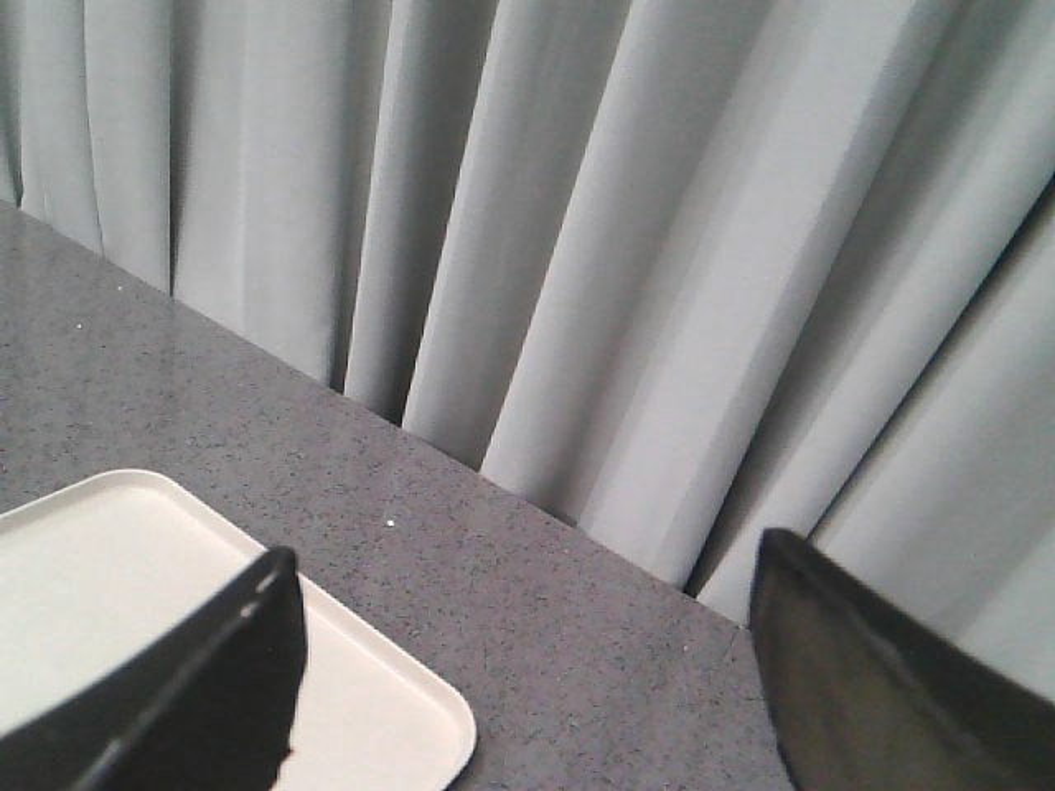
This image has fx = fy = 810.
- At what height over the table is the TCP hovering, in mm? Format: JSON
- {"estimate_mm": 311}
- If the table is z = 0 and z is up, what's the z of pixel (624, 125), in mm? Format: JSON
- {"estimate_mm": 300}
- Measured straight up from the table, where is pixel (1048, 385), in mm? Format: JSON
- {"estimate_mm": 251}
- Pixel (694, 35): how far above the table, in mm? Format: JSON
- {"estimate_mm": 361}
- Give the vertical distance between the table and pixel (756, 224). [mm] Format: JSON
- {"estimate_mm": 272}
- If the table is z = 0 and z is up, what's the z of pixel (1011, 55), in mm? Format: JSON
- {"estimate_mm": 400}
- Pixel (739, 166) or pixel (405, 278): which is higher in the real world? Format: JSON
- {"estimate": "pixel (739, 166)"}
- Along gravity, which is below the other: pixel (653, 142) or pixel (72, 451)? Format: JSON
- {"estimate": "pixel (72, 451)"}
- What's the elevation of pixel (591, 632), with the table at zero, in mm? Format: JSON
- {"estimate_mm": 0}
